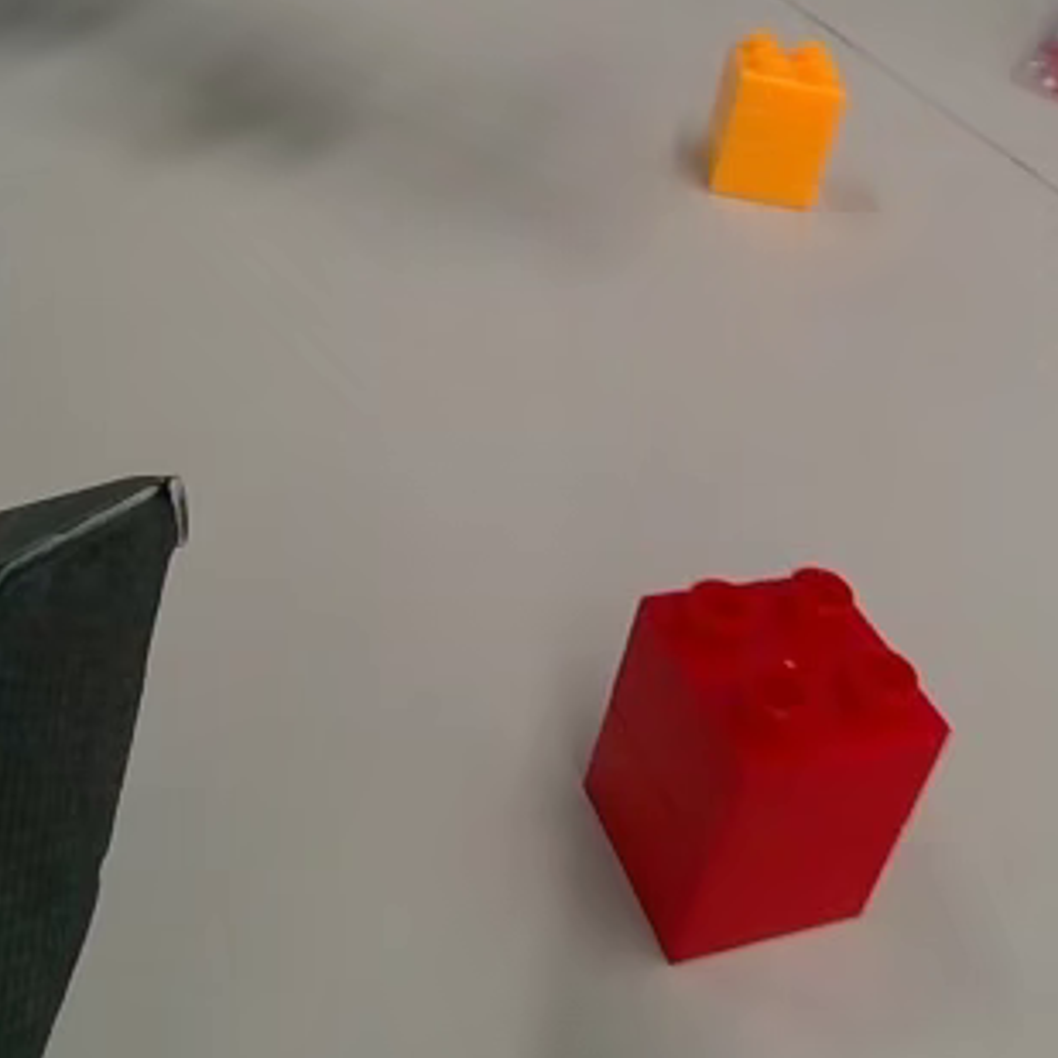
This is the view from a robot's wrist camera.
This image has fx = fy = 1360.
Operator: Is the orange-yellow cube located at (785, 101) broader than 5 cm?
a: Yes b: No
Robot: b
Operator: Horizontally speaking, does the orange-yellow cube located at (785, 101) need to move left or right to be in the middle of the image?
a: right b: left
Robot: b
